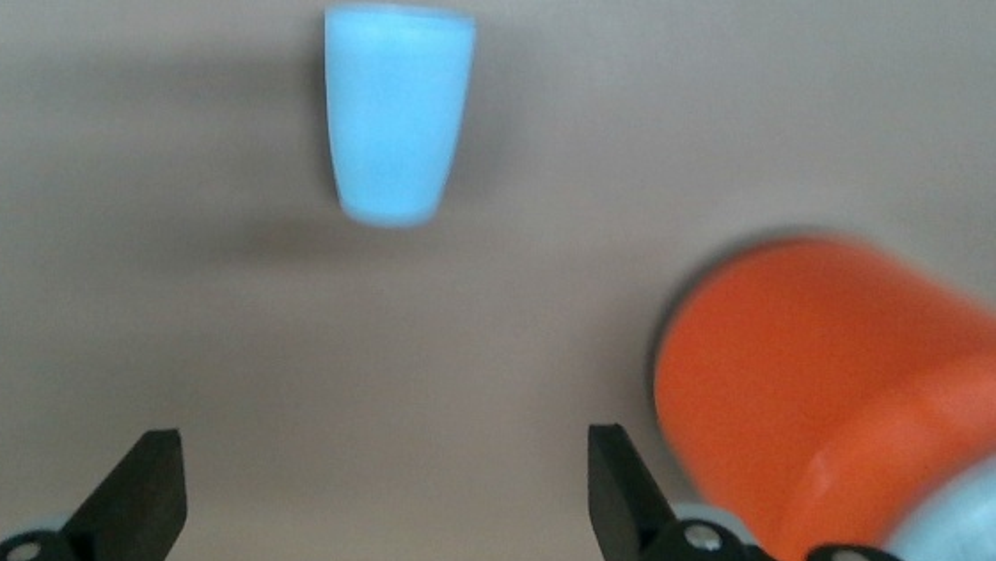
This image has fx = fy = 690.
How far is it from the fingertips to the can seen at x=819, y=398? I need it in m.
0.222 metres
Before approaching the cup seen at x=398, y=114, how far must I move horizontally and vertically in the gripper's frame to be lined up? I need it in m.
0.004 metres to the left, 0.075 metres up
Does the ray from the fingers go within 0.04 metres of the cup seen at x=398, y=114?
no
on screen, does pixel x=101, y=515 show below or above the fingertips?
below
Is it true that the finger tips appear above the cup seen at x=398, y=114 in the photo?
no
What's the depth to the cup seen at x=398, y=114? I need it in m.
0.330 metres
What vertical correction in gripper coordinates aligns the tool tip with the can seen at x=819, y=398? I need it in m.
0.046 metres down
